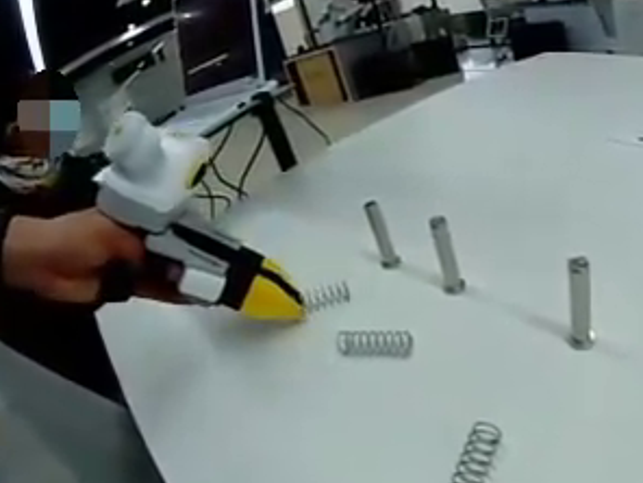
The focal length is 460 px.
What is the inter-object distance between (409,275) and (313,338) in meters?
0.092

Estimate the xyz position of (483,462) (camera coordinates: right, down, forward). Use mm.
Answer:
(78, 108, 197)

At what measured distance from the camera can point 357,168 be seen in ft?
2.124

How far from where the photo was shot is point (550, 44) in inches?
157.33

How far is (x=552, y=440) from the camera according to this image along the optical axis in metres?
0.190

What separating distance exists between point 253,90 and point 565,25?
4442 millimetres

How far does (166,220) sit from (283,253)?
0.604 feet

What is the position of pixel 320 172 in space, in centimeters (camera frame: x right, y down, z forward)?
(-0.4, -10.4, 69.6)

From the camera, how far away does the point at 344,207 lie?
53.8 centimetres

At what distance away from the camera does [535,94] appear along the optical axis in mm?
730

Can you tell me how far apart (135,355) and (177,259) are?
181mm

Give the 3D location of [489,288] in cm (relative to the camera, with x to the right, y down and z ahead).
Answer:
(12.0, 3.2, 31.2)

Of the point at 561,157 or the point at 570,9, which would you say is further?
the point at 570,9

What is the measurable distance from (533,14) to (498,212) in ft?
15.891

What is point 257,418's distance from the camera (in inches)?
11.50

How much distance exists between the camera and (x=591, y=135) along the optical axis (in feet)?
1.636

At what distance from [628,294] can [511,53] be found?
505.3 cm

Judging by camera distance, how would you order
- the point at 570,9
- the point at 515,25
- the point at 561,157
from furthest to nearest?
the point at 515,25 → the point at 570,9 → the point at 561,157

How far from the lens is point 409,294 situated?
343 millimetres

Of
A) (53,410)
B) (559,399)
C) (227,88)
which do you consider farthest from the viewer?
(227,88)

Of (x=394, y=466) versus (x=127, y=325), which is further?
(x=127, y=325)

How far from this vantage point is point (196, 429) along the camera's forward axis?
30.9 centimetres

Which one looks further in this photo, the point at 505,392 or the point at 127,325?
the point at 127,325
